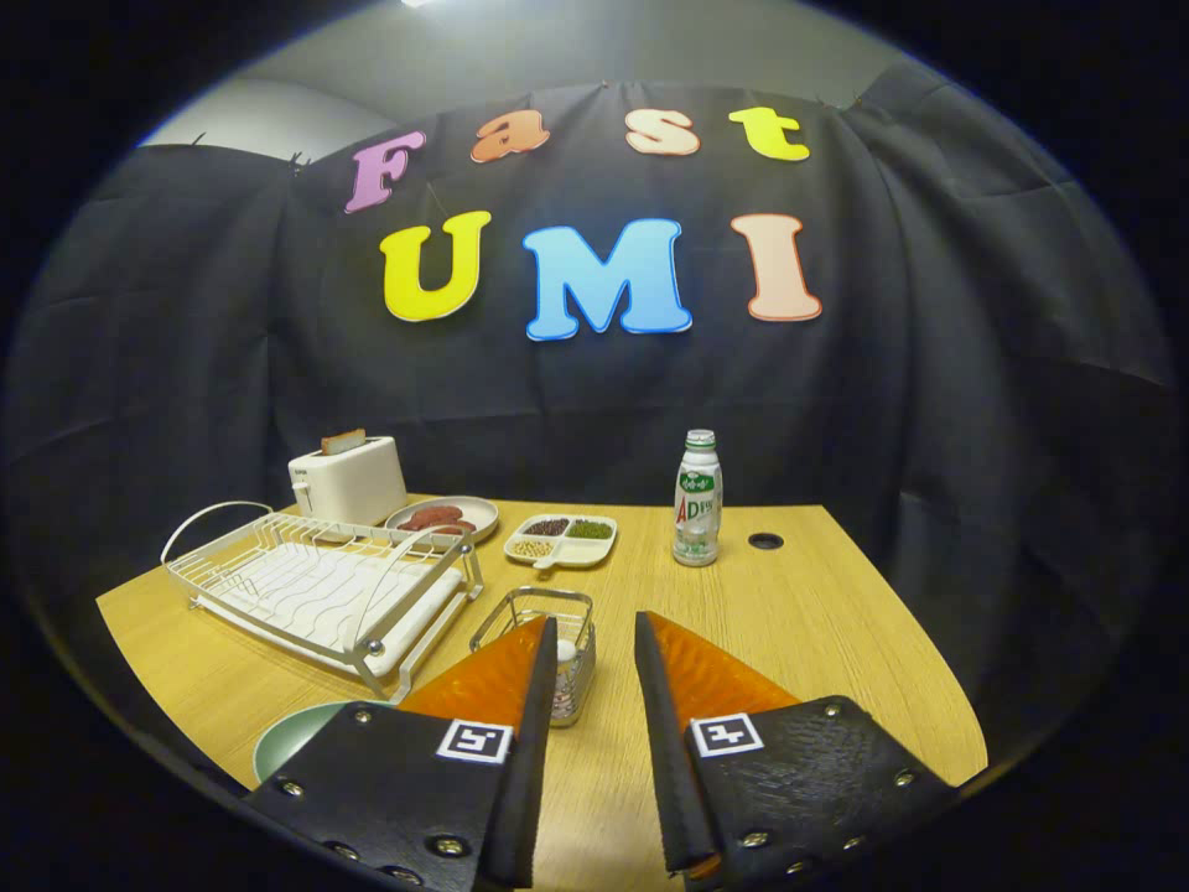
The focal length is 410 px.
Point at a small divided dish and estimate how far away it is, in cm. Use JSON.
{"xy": [576, 553], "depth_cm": 54.7}
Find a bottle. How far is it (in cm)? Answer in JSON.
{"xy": [697, 487], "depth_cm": 48.3}
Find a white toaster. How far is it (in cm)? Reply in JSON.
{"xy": [351, 491], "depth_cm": 59.9}
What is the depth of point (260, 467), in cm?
88.2
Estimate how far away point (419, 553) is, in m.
0.519
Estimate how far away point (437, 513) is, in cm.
68.6
